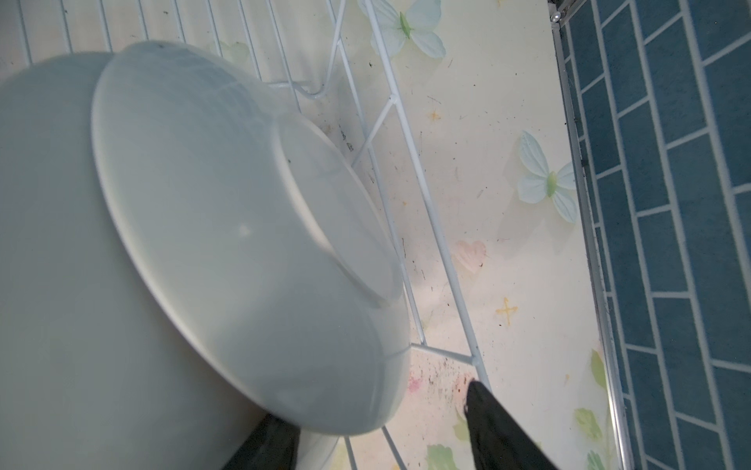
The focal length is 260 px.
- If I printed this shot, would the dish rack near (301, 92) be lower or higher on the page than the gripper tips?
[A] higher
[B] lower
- [A]
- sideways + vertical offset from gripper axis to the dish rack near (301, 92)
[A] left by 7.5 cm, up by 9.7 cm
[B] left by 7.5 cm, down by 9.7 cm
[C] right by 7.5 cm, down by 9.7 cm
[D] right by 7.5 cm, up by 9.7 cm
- [A]
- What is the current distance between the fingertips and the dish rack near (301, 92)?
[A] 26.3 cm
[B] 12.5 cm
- [A]
